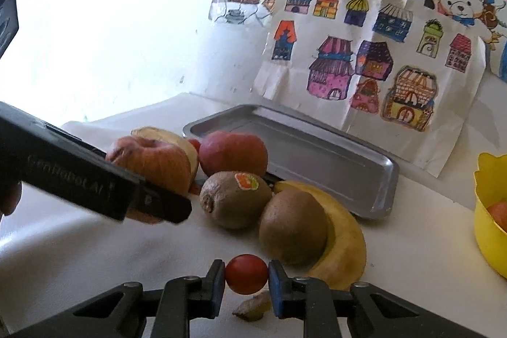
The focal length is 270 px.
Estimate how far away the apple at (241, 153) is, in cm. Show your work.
Real size ≈ 7.3 cm
Edges: (198, 153), (267, 154)
Size in the image = √((267 − 198)² + (154 − 153)²) = 69 px
Depth = focal length × real size ÷ size in the image = 270 × 7.3 ÷ 69 = 28.6 cm
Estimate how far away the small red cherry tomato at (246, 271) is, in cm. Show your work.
Real size ≈ 2.1 cm
Edges: (246, 254), (246, 294)
Size in the image = 294 − 254 = 40 px
Depth = focal length × real size ÷ size in the image = 270 × 2.1 ÷ 40 = 14.2 cm
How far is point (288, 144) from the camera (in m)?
0.422
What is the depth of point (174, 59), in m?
0.574
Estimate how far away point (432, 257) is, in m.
0.254
